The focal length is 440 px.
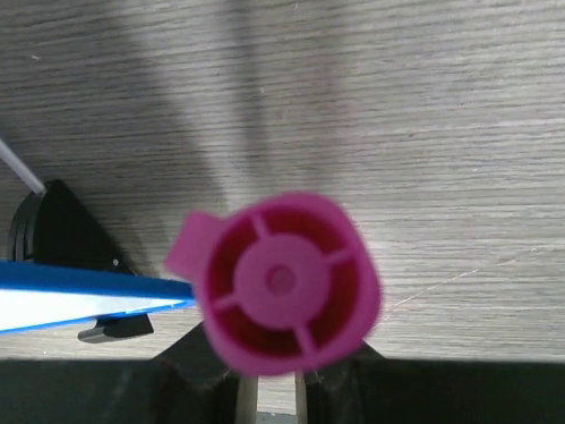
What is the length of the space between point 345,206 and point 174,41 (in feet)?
0.252

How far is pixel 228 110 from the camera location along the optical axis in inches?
5.49

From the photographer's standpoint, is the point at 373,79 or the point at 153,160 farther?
the point at 153,160

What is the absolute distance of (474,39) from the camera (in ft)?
0.375

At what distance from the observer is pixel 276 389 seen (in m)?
0.265

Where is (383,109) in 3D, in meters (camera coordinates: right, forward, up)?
(0.030, 0.131, 0.030)

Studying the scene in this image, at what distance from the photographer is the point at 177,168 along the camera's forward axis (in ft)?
0.519

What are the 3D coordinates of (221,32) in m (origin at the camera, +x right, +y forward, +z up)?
(-0.017, 0.124, 0.049)

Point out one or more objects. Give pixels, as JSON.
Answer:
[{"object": "magenta marker", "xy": [282, 280]}]

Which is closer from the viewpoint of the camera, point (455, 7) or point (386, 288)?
point (455, 7)

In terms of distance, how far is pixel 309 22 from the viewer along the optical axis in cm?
11.8

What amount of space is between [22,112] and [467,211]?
15.5cm

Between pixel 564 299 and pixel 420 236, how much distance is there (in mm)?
68

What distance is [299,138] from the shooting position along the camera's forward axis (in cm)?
14.3

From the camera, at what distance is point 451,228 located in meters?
0.157

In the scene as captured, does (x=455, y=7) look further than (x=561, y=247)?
No

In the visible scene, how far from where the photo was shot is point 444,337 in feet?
0.663
